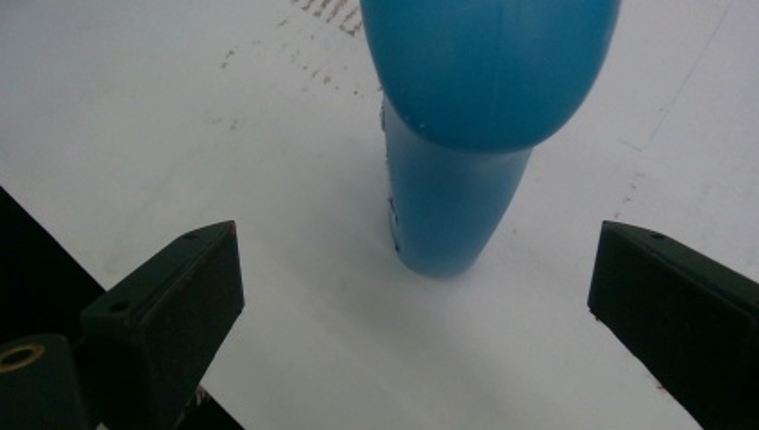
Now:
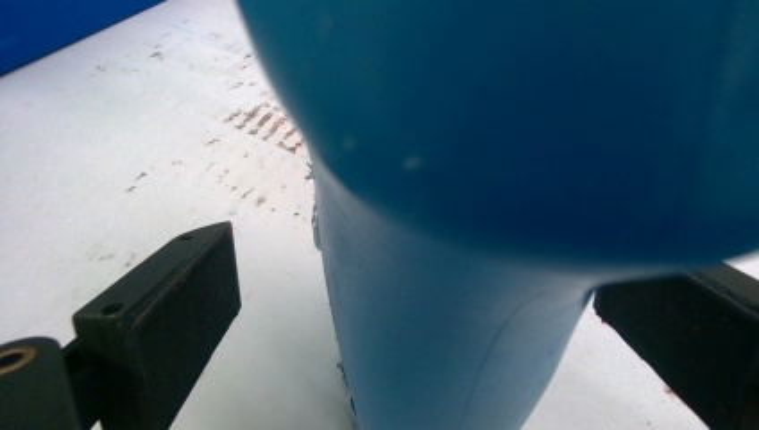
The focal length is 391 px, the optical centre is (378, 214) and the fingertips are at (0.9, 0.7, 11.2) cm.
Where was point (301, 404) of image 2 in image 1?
[361, 223]
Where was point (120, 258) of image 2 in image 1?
[227, 122]
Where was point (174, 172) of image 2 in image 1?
[256, 51]
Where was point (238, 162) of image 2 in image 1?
[307, 43]
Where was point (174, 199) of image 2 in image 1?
[259, 76]
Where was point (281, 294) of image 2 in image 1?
[345, 154]
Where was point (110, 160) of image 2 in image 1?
[203, 40]
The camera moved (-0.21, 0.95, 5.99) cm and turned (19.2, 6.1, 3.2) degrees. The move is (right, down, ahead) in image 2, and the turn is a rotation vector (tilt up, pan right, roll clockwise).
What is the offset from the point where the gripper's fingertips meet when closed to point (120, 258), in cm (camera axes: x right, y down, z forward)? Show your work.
Same point in image 1: (227, 122)
Lens distortion: small
Corrected for the turn = (227, 122) rotated by (-19.2, -6.1, -3.2) degrees = (179, 264)
Parallax in x = 179 - 120 = 59 px
Pixels from centre = 179 - 378 = -199 px
Depth = (focal length * move right - pixels from centre * move ahead) / parallax = (391 * (-0.21) - (-199) * 5.99) / 59 = (-82.11 - (-1192.01)) / 59 = 1109.9 / 59 = 18.8 cm
Right of the camera ~ -12.6 cm
Down from the camera ~ 2.2 cm
Offset = (right, down, depth) - fingertips = (-12.6, 2.2, 18.8) - (0.9, 0.7, 11.2) = (-13.5, 1.5, 7.6) cm
Between the fingers? no
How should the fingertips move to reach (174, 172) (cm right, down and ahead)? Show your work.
Same point in image 1: (256, 51)
Lens distortion: small
Corrected for the turn = (256, 51) rotated by (-19.2, -6.1, -3.2) degrees = (214, 195)
Parallax in x = 214 - 174 = 40 px
Pixels from centre = 214 - 378 = -164 px
Depth = (focal length * move right - pixels from centre * move ahead) / parallax = (391 * (-0.21) - (-164) * 5.99) / 40 = (-82.11 - (-982.36)) / 40 = 900.25 / 40 = 22.5 cm
Right of the camera ~ -11.9 cm
Down from the camera ~ -2.4 cm
Offset = (right, down, depth) - fingertips = (-11.9, -2.4, 22.5) - (0.9, 0.7, 11.2) = (-12.8, -3.1, 11.3) cm
Between the fingers? no
